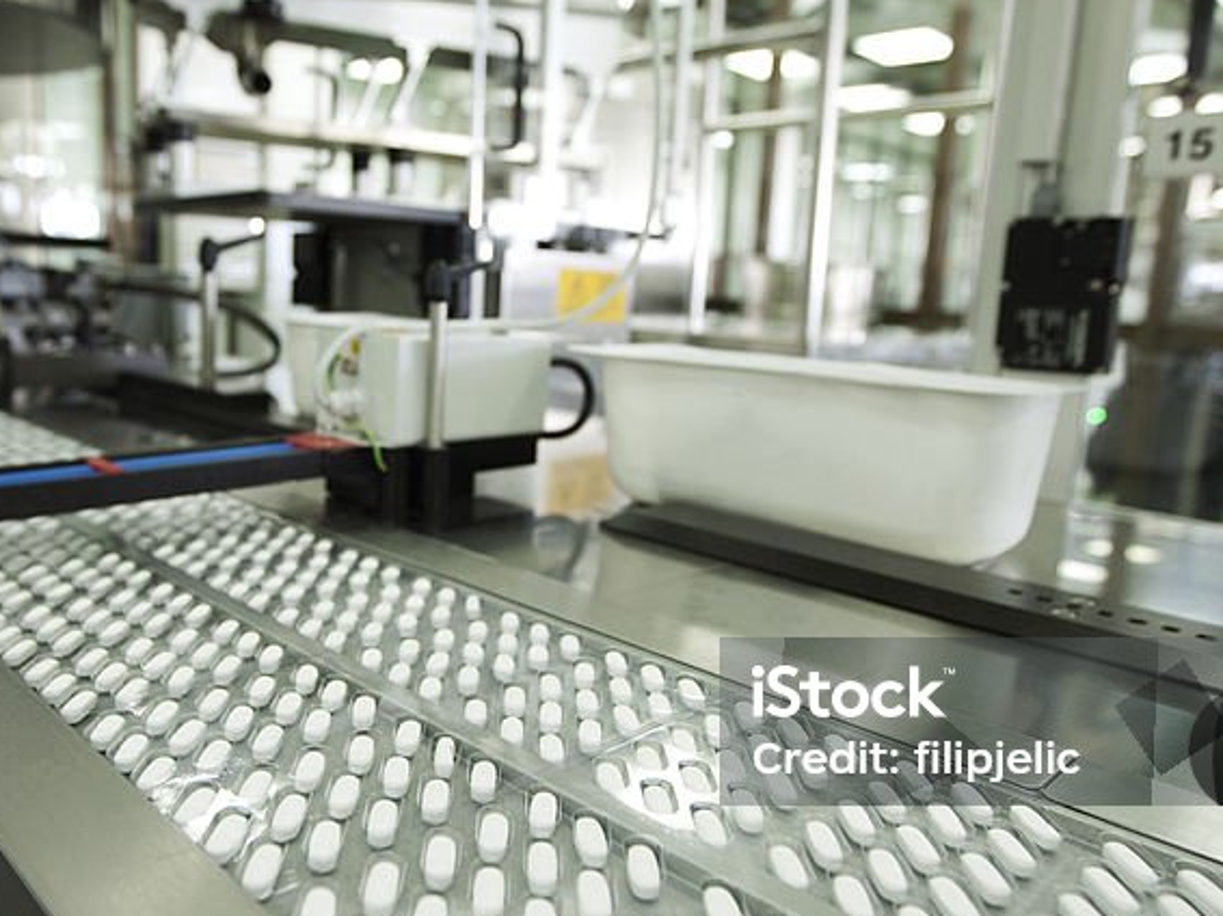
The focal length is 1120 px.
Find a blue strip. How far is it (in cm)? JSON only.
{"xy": [63, 472], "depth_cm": 76.6}
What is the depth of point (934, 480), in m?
0.695
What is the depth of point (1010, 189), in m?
0.964
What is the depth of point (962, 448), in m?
0.678
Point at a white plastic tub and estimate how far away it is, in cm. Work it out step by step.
Location: (835, 446)
Opposite edges: (608, 413), (1038, 472)
Size in the image = √((1038 - 608)² + (472 - 413)²) = 434 px
Real size ≈ 28.2 cm
Distance = focal length · real size / size in the image = 1120 · 28.2 / 434 = 72.8 cm
